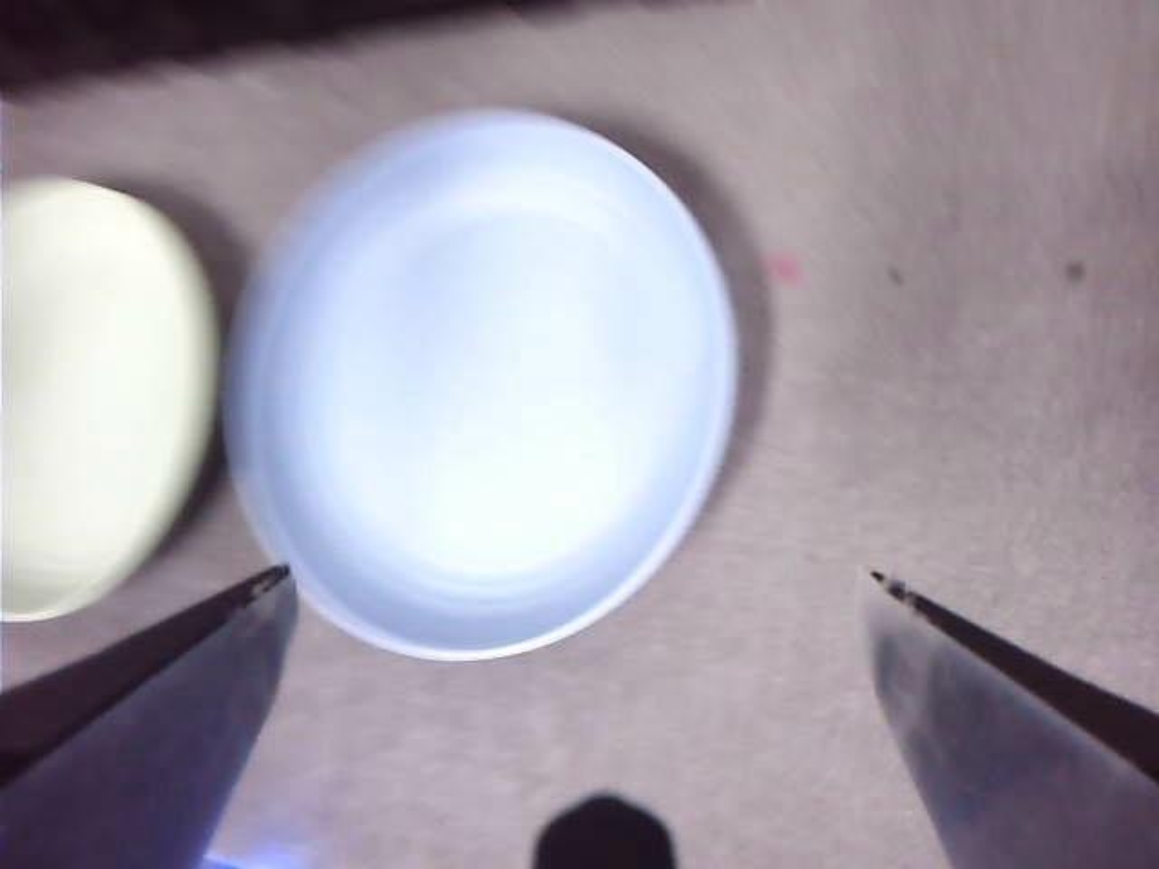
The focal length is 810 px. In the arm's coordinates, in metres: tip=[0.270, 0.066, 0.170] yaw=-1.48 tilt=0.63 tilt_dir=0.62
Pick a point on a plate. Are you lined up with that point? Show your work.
Plate: at (480, 388)
Where the gripper would land, going straight down: (749, 577)
Error right in the picture ≈ -0.105 m
Error up in the picture ≈ 0.073 m
Picture right, in the arm's axes = (cos(yaw), sin(yaw)) = (cos(-1.48), sin(-1.48)) = (0.091, -0.996)
Picture up, in the arm's axes = (-sin(yaw), cos(yaw)) = (0.996, 0.091)
Move = error right × picture right + error up × picture up = -0.105 × (0.091, -0.996) + 0.073 × (0.996, 0.091) = (0.063, 0.111) m
New position = tip + move = (0.270, 0.066) + (0.063, 0.111) = (0.333, 0.177) m
Length of the move = √(0.063² + 0.111²) = 0.128 m
Lined up (within 0.02 m)? 0.128 ≥ 0.02, so no
